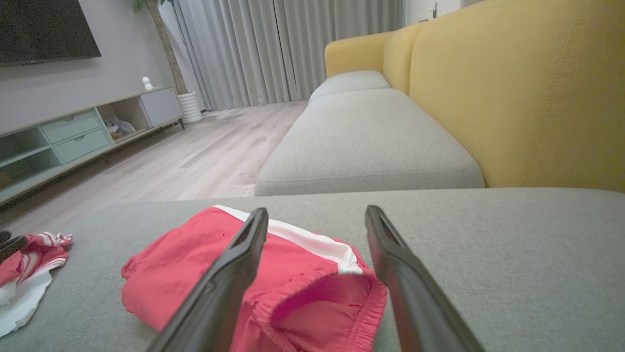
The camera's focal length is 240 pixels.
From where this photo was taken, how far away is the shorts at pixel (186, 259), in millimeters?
284 mm.

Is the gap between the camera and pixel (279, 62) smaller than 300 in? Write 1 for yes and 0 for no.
1

